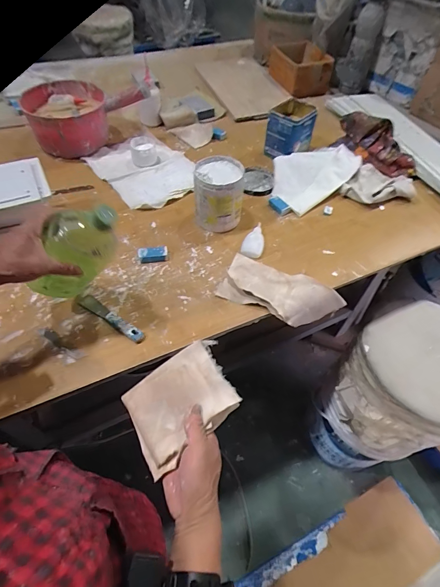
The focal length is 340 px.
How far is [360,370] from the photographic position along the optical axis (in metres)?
0.775

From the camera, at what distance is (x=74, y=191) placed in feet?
2.456

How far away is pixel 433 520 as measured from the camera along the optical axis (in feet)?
3.477

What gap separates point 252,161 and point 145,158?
0.274 meters

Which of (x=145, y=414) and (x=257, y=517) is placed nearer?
(x=145, y=414)

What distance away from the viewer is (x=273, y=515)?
1.060 metres

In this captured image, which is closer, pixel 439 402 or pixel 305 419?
pixel 439 402

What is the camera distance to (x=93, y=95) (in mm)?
815

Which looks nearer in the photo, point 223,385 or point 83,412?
point 223,385

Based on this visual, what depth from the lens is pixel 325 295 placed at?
62.5 cm

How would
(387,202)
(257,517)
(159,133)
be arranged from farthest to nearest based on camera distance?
(257,517)
(159,133)
(387,202)

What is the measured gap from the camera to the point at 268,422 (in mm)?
1235

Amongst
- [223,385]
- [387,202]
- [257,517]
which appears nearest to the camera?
[223,385]

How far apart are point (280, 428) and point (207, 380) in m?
0.933

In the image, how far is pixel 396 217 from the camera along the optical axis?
29.40 inches

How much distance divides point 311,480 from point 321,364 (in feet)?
1.423

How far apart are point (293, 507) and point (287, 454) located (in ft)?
0.504

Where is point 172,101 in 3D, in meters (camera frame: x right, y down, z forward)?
(-0.140, -0.567, 0.996)

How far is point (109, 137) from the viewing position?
0.852m

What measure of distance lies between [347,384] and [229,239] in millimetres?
471

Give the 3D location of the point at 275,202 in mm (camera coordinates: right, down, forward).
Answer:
(123, -202, 748)

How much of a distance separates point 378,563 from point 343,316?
0.710m

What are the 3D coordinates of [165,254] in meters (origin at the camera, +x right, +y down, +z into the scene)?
(-0.105, -0.074, 0.646)
